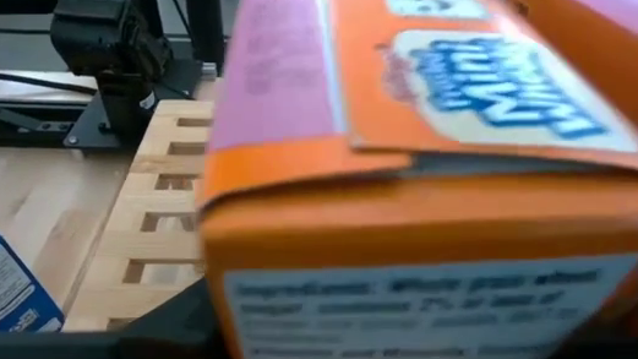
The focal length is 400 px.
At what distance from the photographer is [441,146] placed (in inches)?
1.88

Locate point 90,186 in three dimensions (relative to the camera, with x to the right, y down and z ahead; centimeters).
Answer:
(-24.9, 0.8, 41.9)

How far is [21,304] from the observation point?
0.25 metres

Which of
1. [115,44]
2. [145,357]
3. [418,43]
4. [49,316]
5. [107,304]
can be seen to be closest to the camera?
[145,357]

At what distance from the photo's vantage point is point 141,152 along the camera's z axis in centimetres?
21.0

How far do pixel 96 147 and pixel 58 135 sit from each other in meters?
0.06

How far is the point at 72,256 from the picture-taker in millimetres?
353

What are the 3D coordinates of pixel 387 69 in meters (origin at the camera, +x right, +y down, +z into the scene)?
(0.010, -0.017, 0.061)

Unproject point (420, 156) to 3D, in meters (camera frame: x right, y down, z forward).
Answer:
(0.012, -0.003, 0.048)

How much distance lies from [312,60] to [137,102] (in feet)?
1.43

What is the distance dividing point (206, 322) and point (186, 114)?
0.655 feet

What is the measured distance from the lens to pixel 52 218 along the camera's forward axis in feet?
1.26

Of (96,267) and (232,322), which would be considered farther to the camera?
(96,267)

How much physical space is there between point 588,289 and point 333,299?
1.19 inches

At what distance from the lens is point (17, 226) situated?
37.3 cm

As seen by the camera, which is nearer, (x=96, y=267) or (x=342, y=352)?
(x=342, y=352)

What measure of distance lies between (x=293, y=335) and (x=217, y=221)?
20 millimetres

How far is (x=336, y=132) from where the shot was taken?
0.05m

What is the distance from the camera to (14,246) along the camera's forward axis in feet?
1.17

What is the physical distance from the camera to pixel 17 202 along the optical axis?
1.291 ft

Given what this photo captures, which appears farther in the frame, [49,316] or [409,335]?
[49,316]

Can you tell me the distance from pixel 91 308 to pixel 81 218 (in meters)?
0.29

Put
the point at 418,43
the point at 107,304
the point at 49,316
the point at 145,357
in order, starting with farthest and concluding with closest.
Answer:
the point at 49,316 → the point at 107,304 → the point at 418,43 → the point at 145,357
